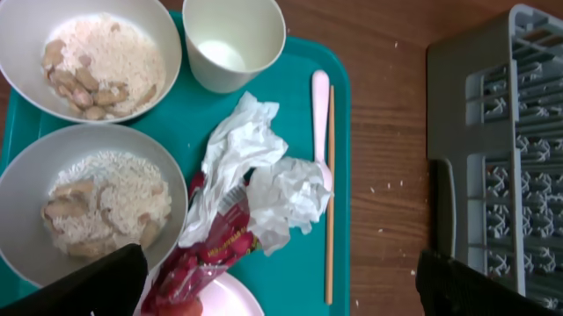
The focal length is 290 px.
After turning the picture upside down, would the small white cup located at column 235, row 27 end up nearer the bottom edge than the thin wooden stick located at column 329, row 269?
yes

If the thin wooden stick located at column 329, row 269 were shoved straight away from the crinkled red wrapper located at column 194, row 264, which way would it slide in the camera's view, left or right?
right

If a box is put right beside the thin wooden stick located at column 329, row 269 on its left-hand side in the picture, is it horizontally closer to the small white cup located at column 235, row 27 than the thin wooden stick located at column 329, row 269 is?
yes

Compared with the spot now at the image centre, does the crinkled red wrapper located at column 194, row 264 slip out of the picture earlier or later when the camera turns right?
earlier

A scanner reads this picture one horizontal line at a time, beginning with the top line. Which of the small white cup located at column 235, row 27 or the crinkled red wrapper located at column 194, row 264 does it reach first?
the small white cup

